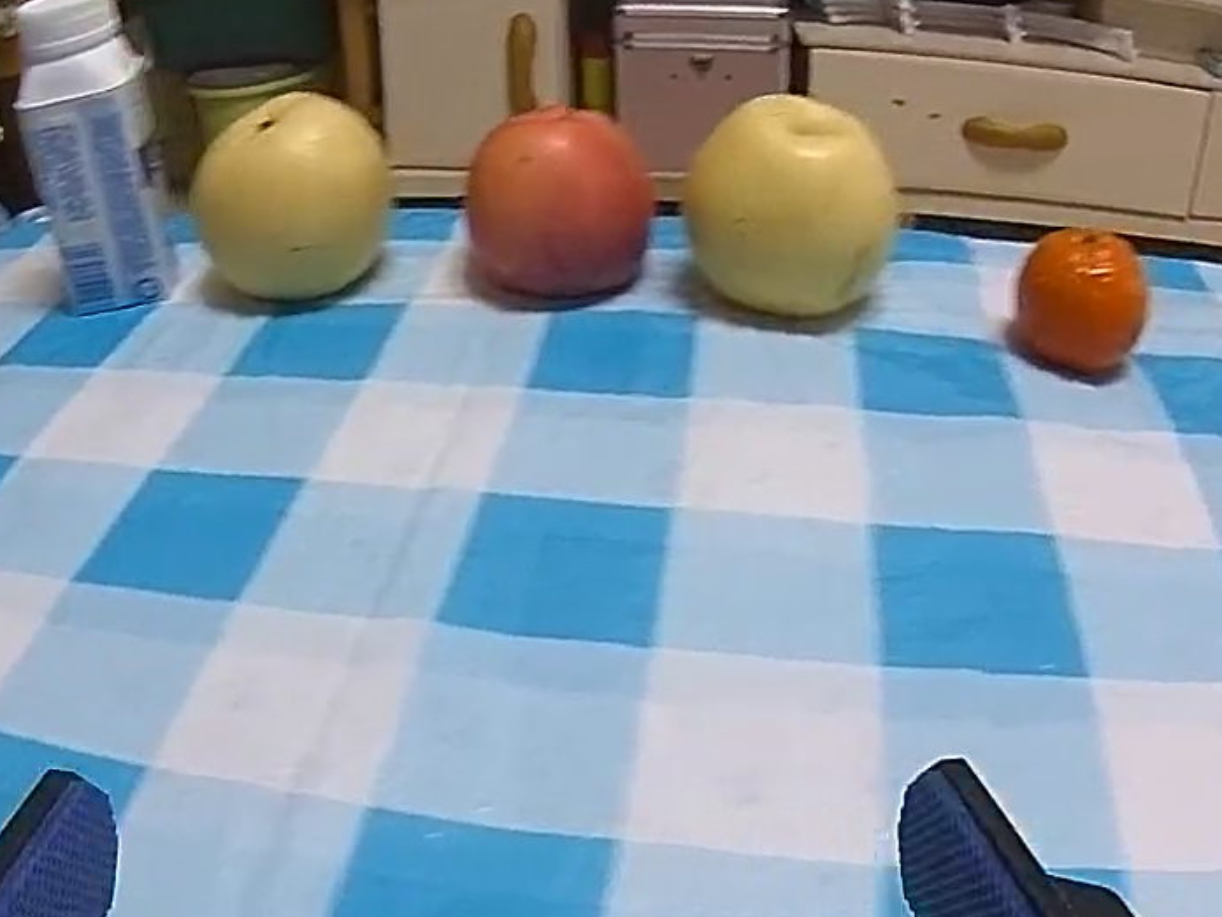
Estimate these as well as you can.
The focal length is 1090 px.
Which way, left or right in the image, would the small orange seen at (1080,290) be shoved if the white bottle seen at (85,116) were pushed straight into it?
right
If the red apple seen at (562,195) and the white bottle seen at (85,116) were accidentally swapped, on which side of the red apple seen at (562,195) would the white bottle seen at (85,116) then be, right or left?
right
